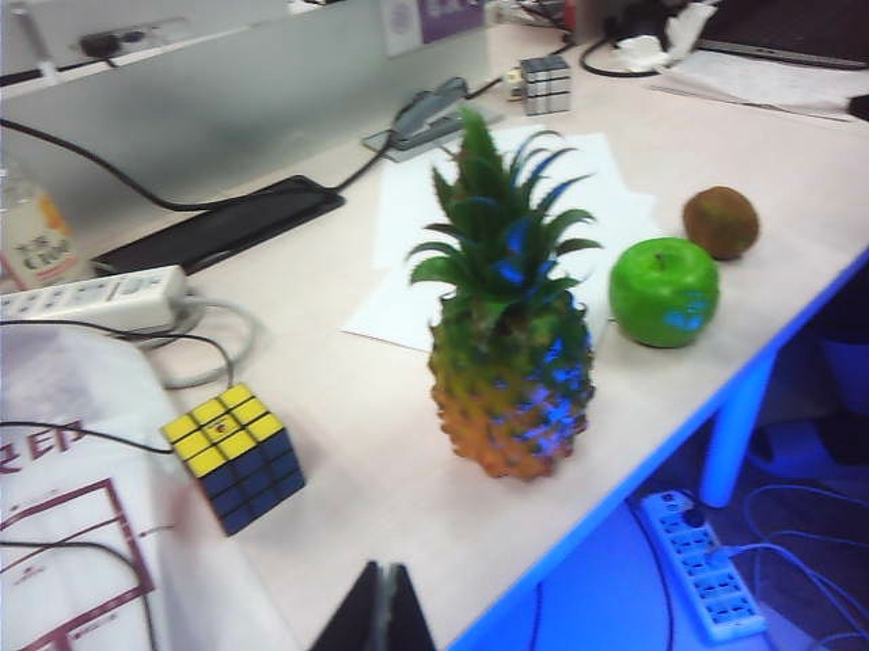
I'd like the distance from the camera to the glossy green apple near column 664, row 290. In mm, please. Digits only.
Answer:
436
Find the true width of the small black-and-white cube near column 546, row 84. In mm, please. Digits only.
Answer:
70
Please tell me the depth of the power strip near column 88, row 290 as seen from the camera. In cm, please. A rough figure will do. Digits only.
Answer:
54
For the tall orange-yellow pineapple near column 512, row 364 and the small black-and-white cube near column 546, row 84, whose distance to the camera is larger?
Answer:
small black-and-white cube
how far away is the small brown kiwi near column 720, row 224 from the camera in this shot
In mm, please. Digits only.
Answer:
530
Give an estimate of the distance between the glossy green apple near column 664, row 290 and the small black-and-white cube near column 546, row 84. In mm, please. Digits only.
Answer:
496
